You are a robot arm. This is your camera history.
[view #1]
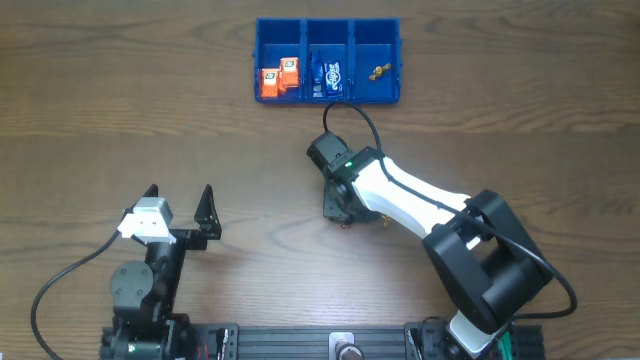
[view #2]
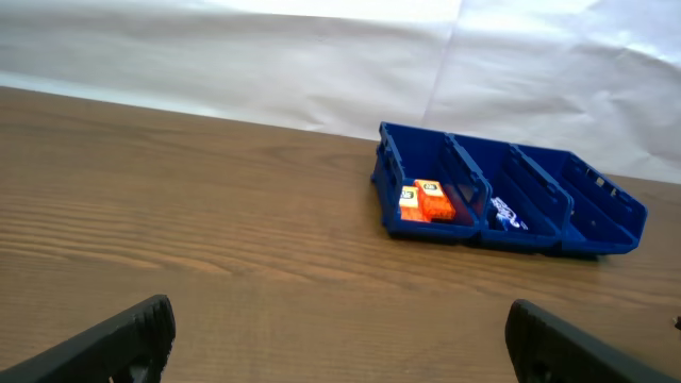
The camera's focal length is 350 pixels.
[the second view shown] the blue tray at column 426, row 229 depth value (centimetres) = 37.4
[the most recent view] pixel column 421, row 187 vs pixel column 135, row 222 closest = pixel column 135, row 222
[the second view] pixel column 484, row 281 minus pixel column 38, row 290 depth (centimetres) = 9.6
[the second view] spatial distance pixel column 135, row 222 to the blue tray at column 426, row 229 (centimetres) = 30.2
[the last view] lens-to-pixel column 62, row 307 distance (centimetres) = 25.5
